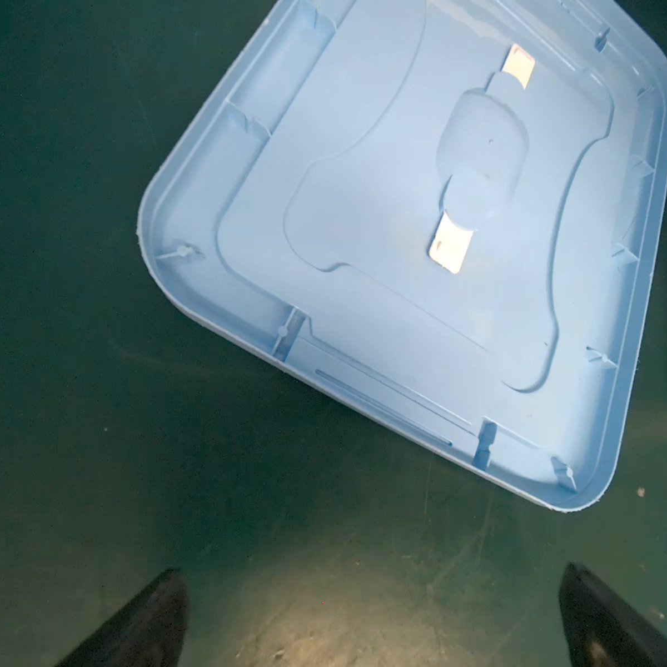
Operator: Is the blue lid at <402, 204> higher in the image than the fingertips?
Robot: Yes
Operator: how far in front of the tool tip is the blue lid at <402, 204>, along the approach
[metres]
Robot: 0.14 m
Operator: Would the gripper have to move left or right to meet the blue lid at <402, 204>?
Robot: Right
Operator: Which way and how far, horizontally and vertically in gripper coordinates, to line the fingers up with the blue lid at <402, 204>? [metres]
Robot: Right 0.02 m and up 0.07 m
